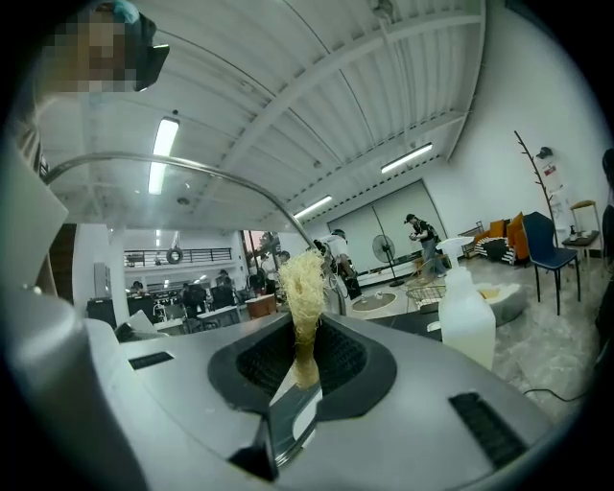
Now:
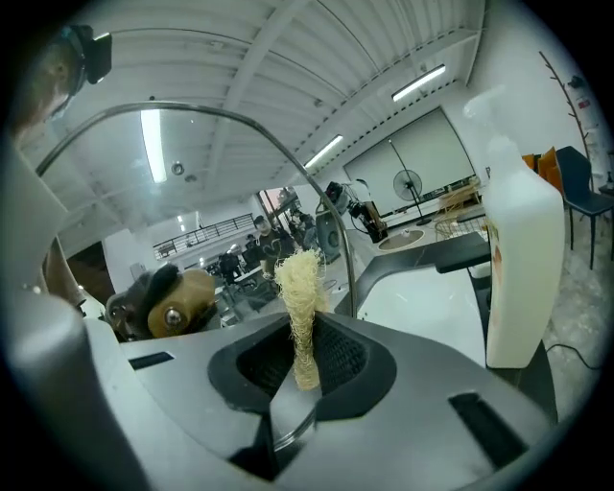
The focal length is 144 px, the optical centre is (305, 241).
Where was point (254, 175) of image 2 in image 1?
[244, 214]
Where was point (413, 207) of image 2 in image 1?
[387, 269]
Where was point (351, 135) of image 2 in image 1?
[339, 197]
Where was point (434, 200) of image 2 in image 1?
[407, 263]
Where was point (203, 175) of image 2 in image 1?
[196, 202]
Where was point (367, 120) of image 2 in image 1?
[356, 186]
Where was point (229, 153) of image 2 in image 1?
[226, 188]
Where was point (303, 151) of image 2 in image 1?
[294, 204]
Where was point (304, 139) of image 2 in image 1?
[297, 193]
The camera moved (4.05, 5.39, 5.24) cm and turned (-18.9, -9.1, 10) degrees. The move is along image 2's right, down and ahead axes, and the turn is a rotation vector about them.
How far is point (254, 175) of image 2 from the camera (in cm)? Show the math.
Same point in image 1: (244, 214)
Lens distortion: small
Without the rotation = (244, 214) rotated by (18.9, 9.1, -10) degrees = (256, 173)
Shift in x = 256 - 254 = 2 px, too small to triangulate
Depth by eye ≈ 355.4 cm
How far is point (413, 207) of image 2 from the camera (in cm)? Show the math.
Same point in image 1: (387, 269)
Lens distortion: too large to triangulate
Depth by eye ≈ 355.9 cm
